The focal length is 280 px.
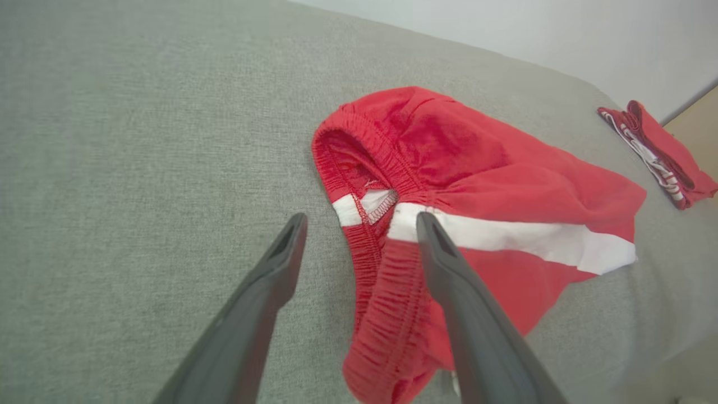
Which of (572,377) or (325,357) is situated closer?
(325,357)

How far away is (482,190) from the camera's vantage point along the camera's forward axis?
0.465 feet

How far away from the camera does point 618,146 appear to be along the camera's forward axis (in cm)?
37.5

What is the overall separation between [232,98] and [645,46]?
44.44 inches

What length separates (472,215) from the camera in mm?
132

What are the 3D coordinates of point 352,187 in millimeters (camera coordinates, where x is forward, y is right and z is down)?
(183, -5, -17)

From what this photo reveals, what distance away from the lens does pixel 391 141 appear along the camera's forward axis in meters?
0.182

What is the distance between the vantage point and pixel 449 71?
1.089 ft

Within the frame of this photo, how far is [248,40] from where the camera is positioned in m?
0.247

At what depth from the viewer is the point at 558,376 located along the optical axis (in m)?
0.185

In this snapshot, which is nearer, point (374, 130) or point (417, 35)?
point (374, 130)

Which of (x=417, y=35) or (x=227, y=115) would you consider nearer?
(x=227, y=115)

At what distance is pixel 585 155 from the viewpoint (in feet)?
1.050

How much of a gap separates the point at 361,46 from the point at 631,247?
347mm

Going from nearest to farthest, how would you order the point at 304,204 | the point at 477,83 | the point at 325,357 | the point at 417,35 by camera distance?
the point at 325,357, the point at 304,204, the point at 477,83, the point at 417,35

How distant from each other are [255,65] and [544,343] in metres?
0.317

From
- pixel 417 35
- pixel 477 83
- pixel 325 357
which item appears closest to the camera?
pixel 325 357

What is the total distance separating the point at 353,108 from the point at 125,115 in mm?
149

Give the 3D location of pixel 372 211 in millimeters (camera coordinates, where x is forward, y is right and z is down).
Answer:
(179, 8, 0)

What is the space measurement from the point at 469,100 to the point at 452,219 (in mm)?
229

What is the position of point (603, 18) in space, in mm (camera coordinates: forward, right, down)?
(630, 605, -483)

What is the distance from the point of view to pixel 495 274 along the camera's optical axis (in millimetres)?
139
